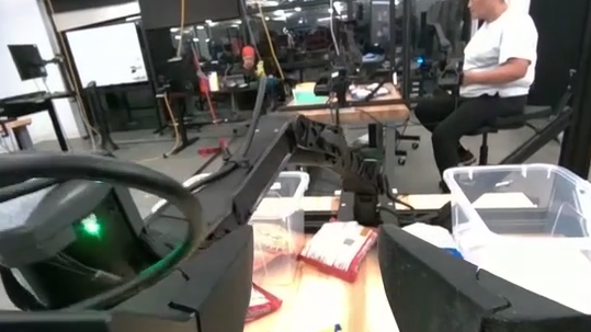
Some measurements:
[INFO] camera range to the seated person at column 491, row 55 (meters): 1.92
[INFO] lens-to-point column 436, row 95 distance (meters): 2.19
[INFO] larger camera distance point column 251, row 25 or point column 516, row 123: point column 251, row 25
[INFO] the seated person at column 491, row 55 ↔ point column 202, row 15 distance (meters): 3.62
